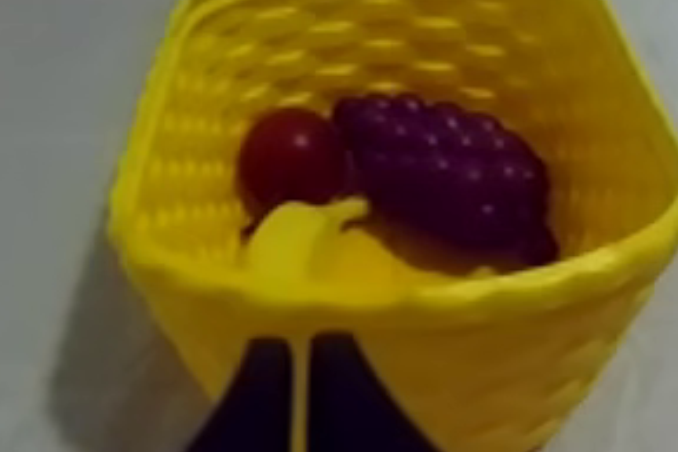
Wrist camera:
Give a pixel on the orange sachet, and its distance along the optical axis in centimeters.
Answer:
This photo doesn't show any orange sachet.
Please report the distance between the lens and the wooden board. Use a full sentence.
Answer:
This image doesn't seem to have a wooden board in it.
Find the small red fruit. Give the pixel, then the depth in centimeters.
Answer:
(288, 154), 41.2 centimetres
